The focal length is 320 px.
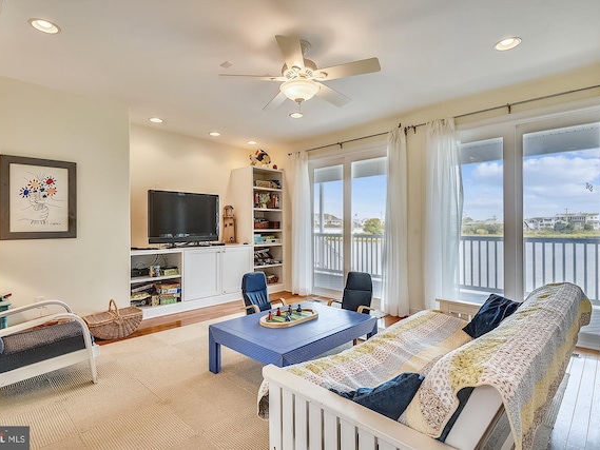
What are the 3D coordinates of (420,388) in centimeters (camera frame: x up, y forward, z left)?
(-55, 110, -40)

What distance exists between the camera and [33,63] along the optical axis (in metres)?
2.92

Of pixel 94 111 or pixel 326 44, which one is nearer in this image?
pixel 326 44

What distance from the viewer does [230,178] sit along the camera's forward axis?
599 cm

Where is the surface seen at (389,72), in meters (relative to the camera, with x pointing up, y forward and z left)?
(1.49, 3.19, -0.87)

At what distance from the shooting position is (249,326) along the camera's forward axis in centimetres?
275

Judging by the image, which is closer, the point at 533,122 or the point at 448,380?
the point at 448,380

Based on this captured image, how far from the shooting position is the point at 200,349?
330 centimetres

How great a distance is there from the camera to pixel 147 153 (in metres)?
4.87

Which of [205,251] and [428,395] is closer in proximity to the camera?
[428,395]

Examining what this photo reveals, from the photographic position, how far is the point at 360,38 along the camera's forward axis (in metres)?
2.59

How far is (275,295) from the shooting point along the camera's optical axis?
586 cm

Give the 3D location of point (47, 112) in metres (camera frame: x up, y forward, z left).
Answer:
(1.21, 3.43, 2.71)

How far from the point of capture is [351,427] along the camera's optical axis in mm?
1109

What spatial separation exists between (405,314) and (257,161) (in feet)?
11.6

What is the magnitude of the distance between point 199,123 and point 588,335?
5.22 meters

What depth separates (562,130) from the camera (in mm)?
3419

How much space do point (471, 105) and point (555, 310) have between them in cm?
300

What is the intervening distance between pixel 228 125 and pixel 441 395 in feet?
14.9

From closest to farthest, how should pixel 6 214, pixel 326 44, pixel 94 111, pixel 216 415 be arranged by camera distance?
pixel 216 415 → pixel 326 44 → pixel 6 214 → pixel 94 111

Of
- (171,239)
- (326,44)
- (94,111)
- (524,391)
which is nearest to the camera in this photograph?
(524,391)

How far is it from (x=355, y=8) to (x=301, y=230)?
149 inches

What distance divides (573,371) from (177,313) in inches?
176
